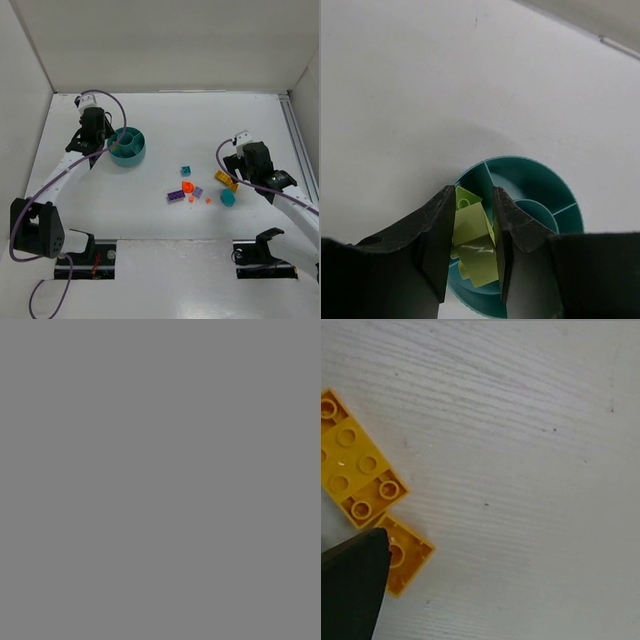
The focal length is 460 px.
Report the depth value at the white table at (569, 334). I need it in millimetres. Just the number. 270
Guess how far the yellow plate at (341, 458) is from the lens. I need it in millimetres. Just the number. 227
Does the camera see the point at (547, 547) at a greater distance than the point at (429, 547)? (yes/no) Yes
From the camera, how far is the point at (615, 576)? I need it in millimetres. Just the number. 288
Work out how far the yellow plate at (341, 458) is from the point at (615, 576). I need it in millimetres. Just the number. 180
